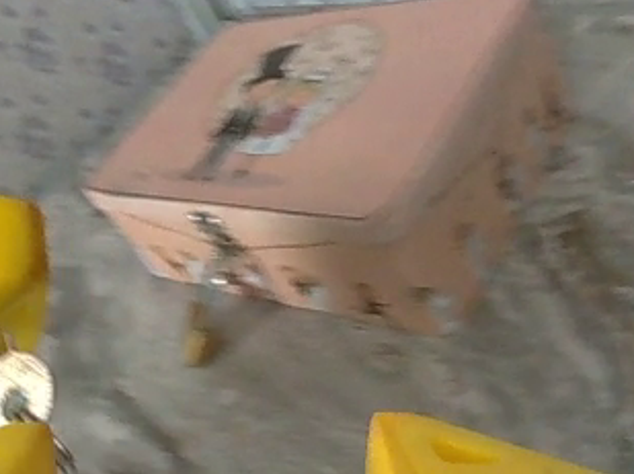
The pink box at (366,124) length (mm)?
Roughly 275 millimeters

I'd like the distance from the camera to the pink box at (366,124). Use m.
Roughly 0.400 meters

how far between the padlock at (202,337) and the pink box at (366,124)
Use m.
Roughly 0.160 meters

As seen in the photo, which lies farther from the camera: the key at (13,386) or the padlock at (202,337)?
The padlock

